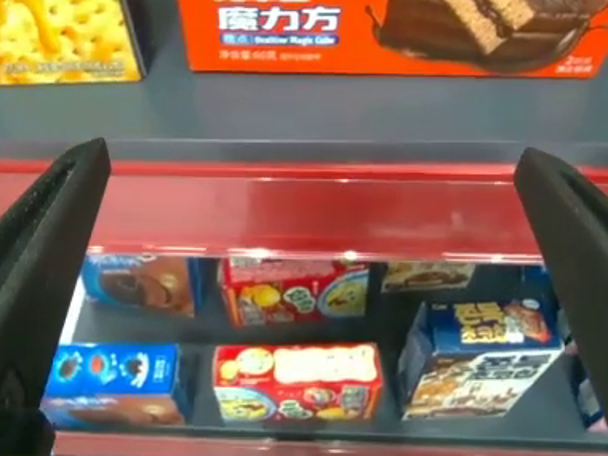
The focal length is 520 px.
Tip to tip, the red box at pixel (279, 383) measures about 13.9 centimetres.
